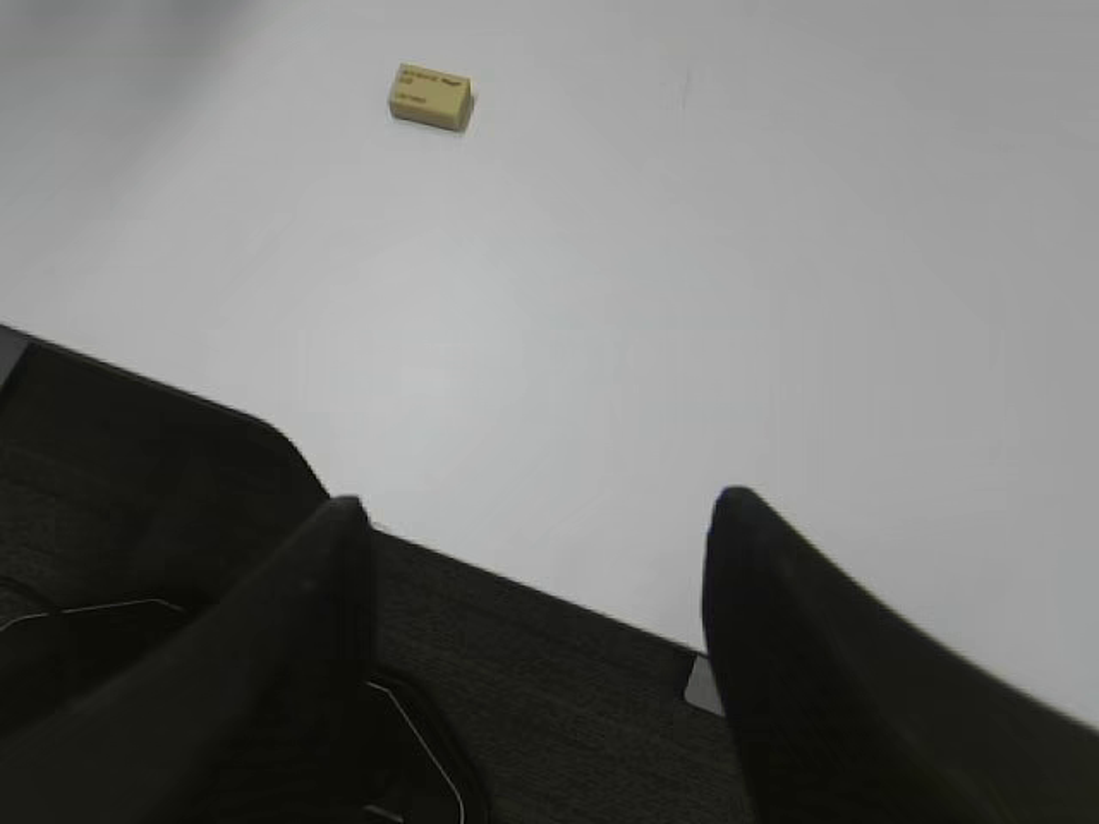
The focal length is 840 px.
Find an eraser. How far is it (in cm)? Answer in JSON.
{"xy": [425, 95], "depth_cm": 36.3}
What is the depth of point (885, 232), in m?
0.353
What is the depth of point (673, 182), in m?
0.361
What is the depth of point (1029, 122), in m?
0.372
